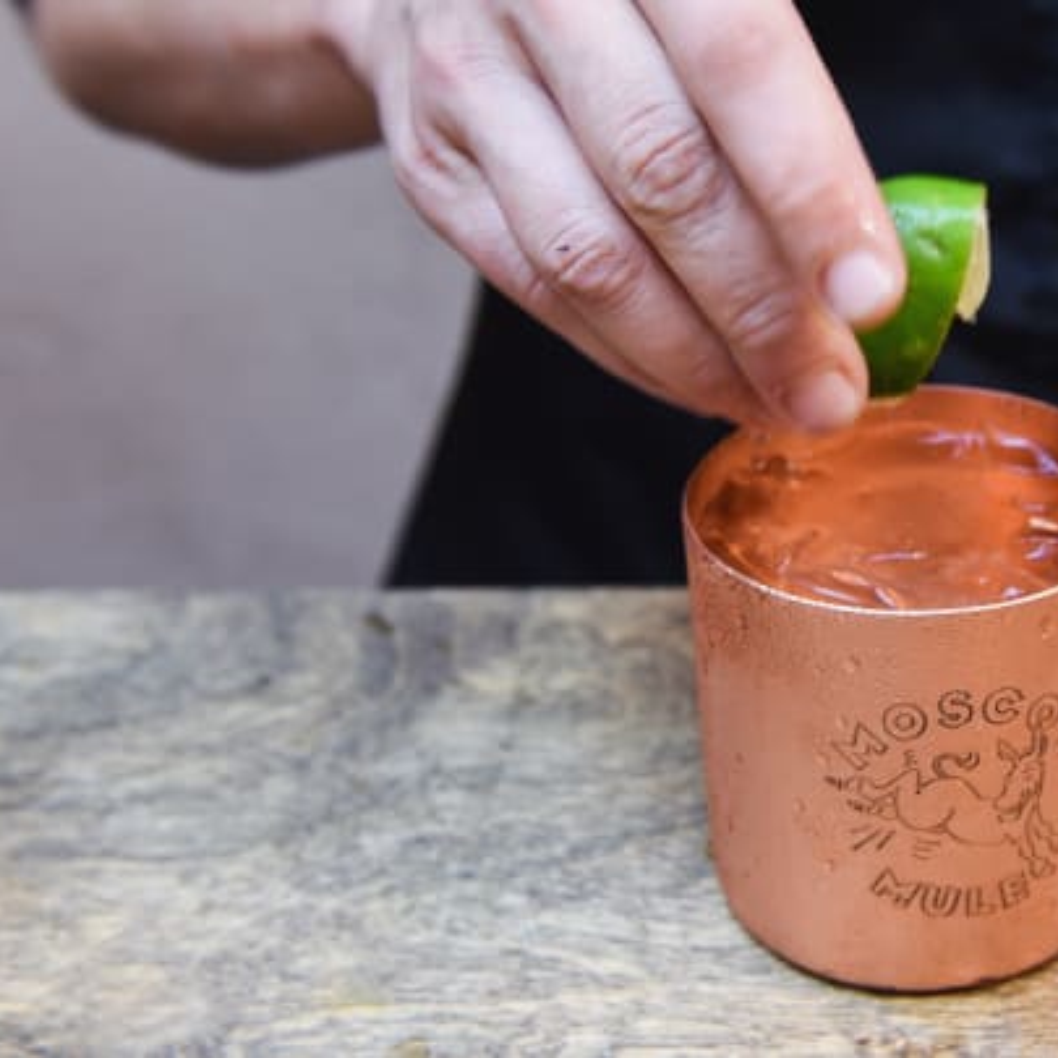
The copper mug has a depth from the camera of 49 cm.
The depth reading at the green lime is 50 cm.
